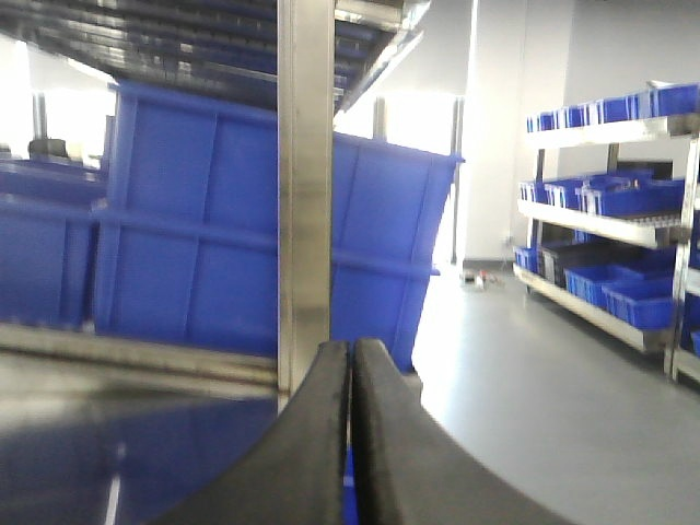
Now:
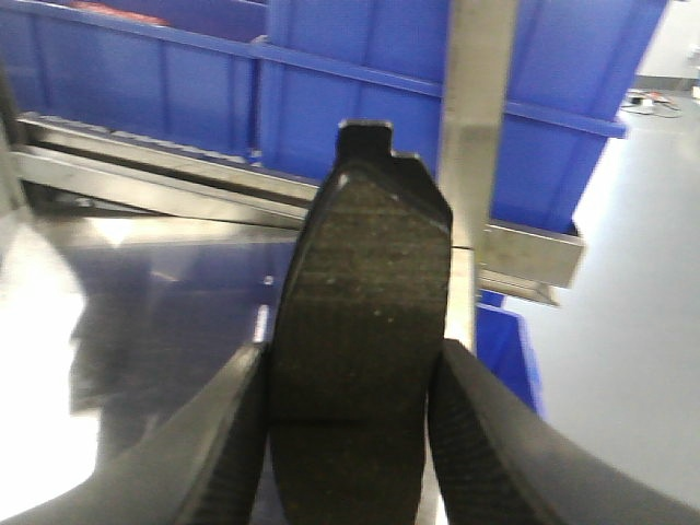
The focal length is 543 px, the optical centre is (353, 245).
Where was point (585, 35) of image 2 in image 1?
[394, 197]
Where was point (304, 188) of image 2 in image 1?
[141, 349]
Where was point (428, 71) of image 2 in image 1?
[264, 227]
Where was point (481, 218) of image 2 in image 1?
hidden
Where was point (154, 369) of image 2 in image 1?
out of view
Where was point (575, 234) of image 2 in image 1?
[415, 376]
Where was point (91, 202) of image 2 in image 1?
out of view
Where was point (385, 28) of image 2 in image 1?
[222, 193]
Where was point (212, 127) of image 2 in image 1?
[42, 295]
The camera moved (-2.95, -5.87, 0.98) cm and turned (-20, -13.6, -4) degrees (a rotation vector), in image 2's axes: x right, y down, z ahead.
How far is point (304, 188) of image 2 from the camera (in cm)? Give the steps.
In image 1: (141, 349)
Lens distortion: small
Without the rotation = (141, 349) rotated by (20, 13.6, 4) degrees = (281, 146)
Parallax in y = 146 - 188 = -42 px
Pixels from centre = 146 - 245 = -99 px
Depth = (focal length * move down - pixels from centre * move ahead) / parallax = (543 * (-5.87) - (-99) * 0.98) / (-42) = (-3187.41 - (-97.02)) / (-42) = -3090.39 / (-42) = 73.6 cm
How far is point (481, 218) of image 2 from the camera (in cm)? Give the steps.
In image 1: hidden, so can't triangulate
Depth: about 65.0 cm
